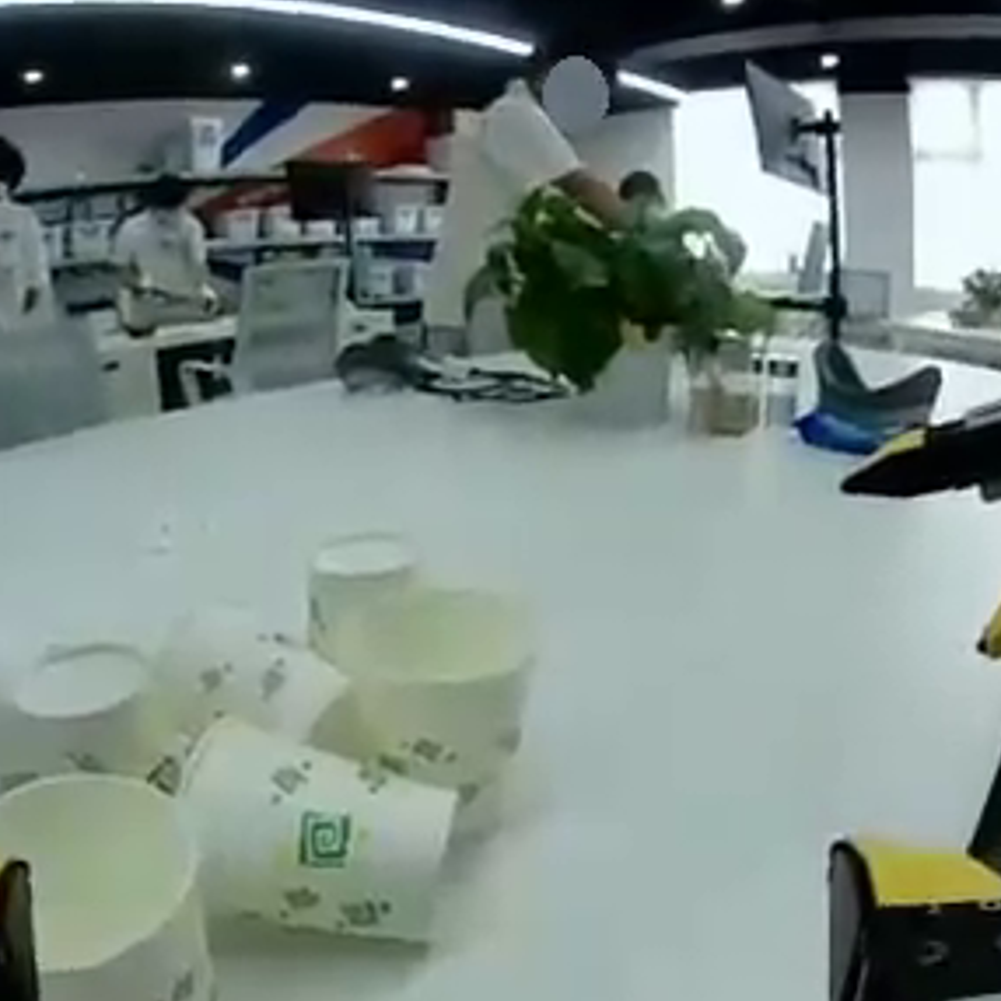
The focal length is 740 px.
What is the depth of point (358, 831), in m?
0.209
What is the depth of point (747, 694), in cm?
35.1
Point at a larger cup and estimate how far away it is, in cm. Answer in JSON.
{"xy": [435, 659], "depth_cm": 26.4}
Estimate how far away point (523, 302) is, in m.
0.915
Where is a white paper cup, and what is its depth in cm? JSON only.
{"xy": [124, 974], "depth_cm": 13.5}
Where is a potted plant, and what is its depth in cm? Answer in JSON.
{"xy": [586, 288], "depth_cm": 82.8}
